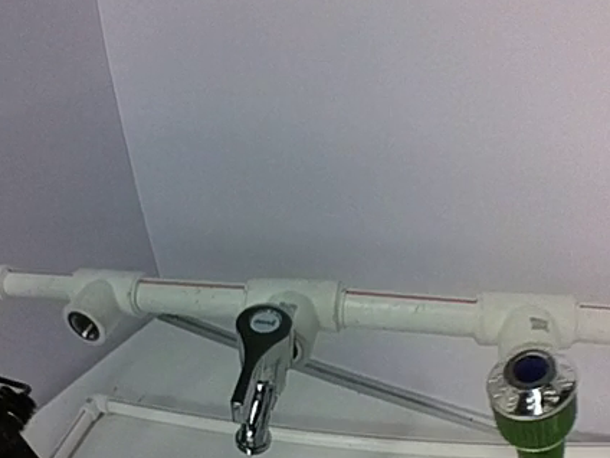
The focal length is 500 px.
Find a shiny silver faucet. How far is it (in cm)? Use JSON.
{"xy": [263, 324], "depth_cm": 27.9}
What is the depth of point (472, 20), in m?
0.448
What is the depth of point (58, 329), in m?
0.843
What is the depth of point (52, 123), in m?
0.745
